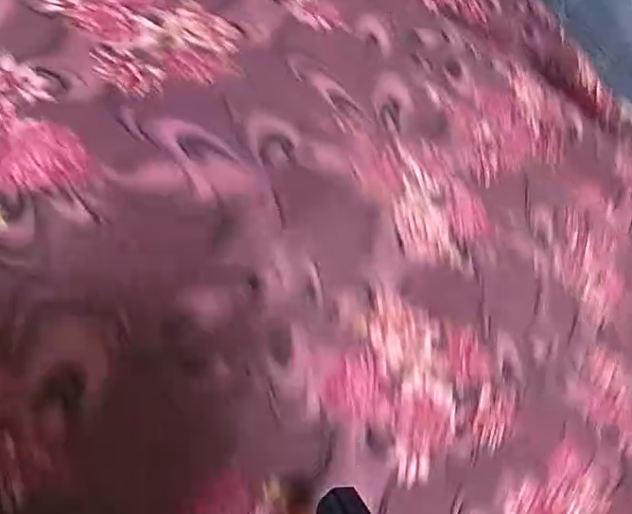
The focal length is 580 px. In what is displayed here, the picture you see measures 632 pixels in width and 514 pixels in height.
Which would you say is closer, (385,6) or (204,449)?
(204,449)

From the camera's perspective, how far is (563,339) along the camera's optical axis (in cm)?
23.5

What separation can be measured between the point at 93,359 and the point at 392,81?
0.17 meters

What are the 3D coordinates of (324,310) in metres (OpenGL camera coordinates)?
(0.002, -0.014, -0.155)

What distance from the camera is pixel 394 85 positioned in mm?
233

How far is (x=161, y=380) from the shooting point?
4.67 inches

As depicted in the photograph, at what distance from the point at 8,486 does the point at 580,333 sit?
0.24 metres

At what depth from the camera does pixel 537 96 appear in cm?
34.9

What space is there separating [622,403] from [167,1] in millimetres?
272

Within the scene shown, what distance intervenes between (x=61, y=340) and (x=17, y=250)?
23 millimetres

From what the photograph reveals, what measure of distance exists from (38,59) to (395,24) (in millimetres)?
196

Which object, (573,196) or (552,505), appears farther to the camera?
(573,196)

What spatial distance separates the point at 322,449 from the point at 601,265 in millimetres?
224

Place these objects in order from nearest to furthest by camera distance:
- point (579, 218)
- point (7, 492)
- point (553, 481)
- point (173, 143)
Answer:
point (7, 492)
point (173, 143)
point (553, 481)
point (579, 218)

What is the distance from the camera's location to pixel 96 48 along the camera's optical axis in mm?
156

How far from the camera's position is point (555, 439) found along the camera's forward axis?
0.20 metres

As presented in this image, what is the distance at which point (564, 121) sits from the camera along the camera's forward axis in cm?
34.4

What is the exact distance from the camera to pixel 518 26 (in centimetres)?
41.7

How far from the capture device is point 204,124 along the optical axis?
0.16 meters

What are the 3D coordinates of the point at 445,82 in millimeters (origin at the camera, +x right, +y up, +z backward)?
(65, 83, -268)

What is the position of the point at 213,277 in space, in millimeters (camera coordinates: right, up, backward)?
(-25, -5, -138)

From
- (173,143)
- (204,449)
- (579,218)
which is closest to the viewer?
(204,449)
